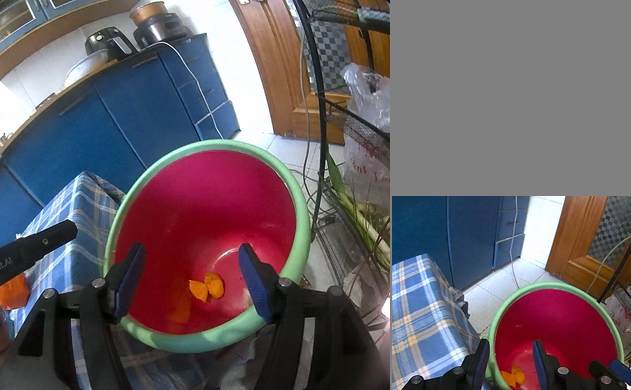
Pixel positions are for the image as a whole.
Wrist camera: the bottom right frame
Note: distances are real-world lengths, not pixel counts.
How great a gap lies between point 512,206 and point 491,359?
1.019 meters

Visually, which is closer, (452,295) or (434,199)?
(452,295)

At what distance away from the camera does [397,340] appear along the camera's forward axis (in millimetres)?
142

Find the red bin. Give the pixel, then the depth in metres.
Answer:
[612,333], 0.221 metres

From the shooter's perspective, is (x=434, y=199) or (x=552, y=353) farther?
(x=434, y=199)

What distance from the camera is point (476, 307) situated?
91.6cm

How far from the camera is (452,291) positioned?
15.73 inches

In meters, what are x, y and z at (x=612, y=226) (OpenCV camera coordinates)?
(0.700, -0.489, 0.756)

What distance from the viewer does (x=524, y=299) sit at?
0.272 metres

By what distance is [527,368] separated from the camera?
1.263 ft

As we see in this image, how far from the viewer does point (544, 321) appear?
13.55 inches

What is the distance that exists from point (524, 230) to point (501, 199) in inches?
19.08

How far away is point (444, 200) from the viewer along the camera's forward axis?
496mm

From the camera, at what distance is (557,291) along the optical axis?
284 mm

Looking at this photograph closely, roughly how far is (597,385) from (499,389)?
13.9cm

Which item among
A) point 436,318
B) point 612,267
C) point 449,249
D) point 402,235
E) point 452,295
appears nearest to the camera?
point 436,318

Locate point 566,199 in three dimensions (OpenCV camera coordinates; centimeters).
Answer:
(39.3, -69.7, 83.4)

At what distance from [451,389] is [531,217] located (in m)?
1.296

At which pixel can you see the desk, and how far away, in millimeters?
(417,309), 183 millimeters
